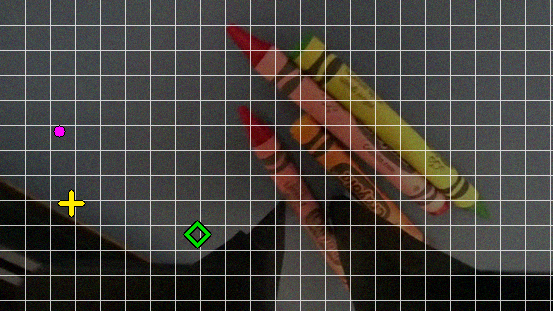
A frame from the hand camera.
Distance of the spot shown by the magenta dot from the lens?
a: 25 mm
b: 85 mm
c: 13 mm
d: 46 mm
b
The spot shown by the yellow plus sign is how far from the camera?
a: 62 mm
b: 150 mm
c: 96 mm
c
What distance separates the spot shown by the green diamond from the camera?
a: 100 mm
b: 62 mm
a
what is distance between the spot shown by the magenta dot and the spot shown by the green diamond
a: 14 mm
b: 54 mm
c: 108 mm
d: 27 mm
b
